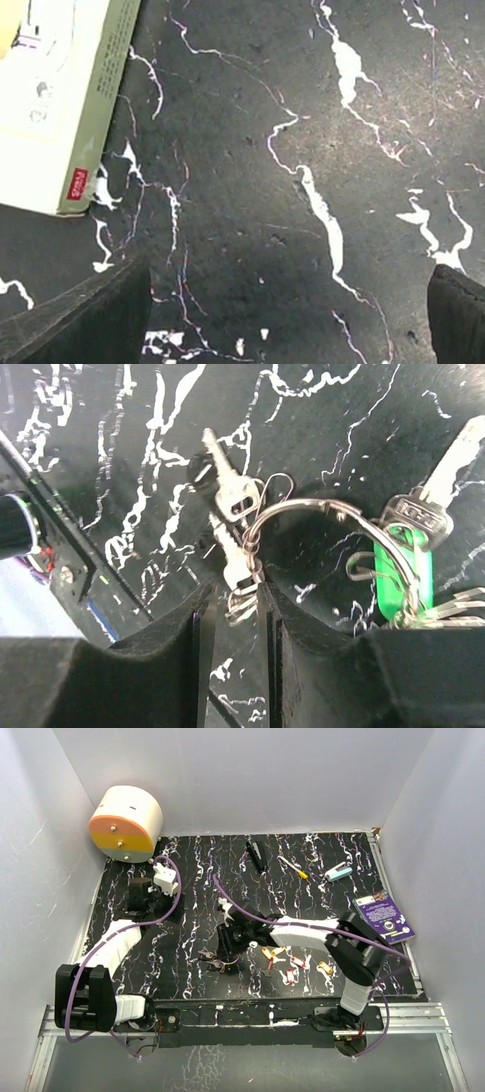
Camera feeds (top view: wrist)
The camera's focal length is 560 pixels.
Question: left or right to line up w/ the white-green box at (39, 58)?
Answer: left

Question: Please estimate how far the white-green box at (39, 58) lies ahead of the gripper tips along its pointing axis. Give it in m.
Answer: 0.090

